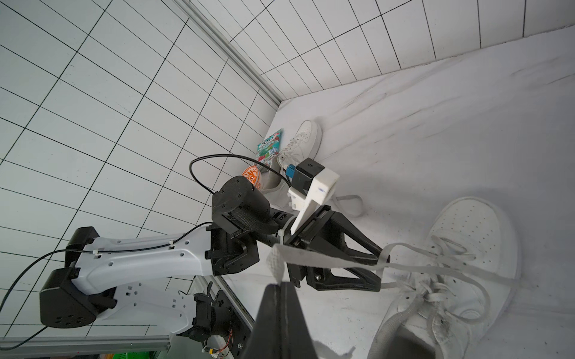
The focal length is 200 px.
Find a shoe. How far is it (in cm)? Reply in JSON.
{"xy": [302, 147], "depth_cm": 58.1}
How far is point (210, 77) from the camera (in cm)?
77.0
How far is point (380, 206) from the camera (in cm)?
41.8
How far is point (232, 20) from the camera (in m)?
0.669
